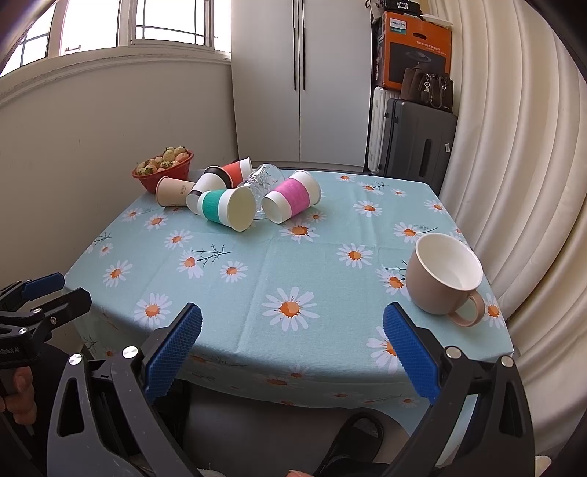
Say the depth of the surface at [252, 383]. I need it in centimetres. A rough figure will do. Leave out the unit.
27

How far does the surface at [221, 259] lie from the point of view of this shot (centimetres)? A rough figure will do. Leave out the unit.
33

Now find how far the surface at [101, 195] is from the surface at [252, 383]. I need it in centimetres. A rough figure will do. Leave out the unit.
81

